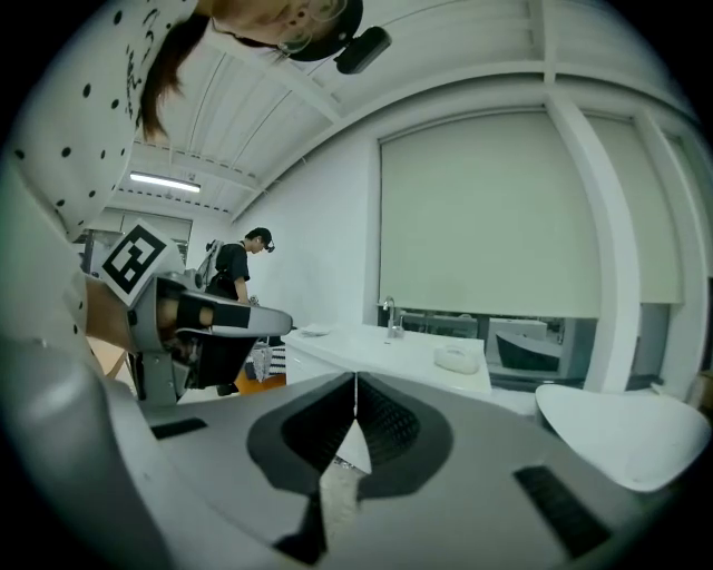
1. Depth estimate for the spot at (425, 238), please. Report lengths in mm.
1124 mm
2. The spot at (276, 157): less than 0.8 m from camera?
no
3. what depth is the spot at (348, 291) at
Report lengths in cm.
127.1 cm
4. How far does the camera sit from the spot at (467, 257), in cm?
96.0 cm
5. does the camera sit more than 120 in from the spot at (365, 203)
no
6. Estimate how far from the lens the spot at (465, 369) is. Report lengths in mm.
519 mm
